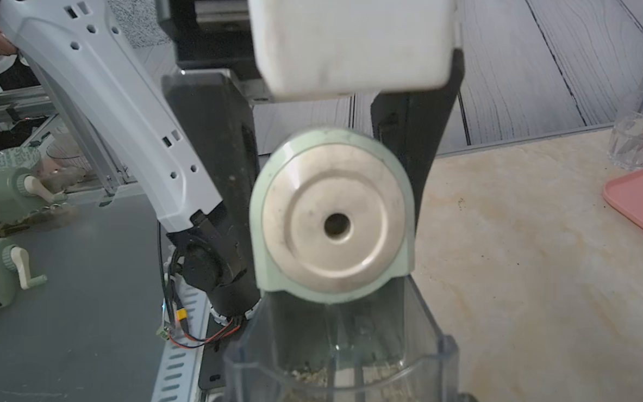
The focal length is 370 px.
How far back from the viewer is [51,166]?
0.65 meters

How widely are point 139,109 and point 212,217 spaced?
103 mm

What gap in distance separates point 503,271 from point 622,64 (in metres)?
0.48

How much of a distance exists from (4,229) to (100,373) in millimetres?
338

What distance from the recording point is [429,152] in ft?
0.42

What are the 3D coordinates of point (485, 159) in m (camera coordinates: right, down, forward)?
(0.268, -0.063, 0.576)

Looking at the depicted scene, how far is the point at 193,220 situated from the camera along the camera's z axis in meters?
0.34

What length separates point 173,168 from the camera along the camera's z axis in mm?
323

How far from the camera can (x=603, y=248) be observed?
42.0 cm

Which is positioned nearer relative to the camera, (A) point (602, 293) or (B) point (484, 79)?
(A) point (602, 293)

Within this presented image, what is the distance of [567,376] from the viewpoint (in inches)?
12.96

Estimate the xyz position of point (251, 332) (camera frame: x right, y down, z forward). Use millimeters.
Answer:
(-18, 31, 96)

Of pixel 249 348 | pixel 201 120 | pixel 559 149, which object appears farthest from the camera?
pixel 559 149

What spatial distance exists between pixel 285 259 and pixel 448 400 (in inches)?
2.29

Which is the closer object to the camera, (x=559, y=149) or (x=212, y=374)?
(x=212, y=374)

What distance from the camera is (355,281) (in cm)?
12.0

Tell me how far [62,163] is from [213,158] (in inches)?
26.16

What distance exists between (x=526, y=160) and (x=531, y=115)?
0.14 meters

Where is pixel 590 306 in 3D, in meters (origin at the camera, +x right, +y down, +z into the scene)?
(0.290, 0.105, 0.373)

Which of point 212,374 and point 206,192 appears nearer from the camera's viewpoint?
point 206,192

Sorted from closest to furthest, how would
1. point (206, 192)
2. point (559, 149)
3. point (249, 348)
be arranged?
point (249, 348), point (206, 192), point (559, 149)

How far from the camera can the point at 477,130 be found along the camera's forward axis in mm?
659

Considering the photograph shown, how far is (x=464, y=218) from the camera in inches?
19.22
